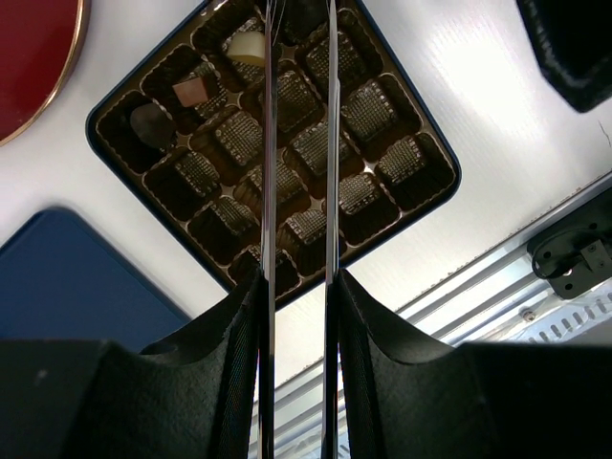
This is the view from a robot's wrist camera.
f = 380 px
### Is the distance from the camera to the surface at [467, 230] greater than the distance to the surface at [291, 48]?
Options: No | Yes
Yes

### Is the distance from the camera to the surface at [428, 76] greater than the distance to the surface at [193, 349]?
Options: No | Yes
Yes

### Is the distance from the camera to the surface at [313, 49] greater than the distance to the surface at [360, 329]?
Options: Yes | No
Yes

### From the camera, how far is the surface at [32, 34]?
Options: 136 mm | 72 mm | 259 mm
259 mm

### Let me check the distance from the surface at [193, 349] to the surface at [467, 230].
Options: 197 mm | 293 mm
293 mm

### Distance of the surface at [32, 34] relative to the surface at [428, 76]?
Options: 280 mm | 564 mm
280 mm

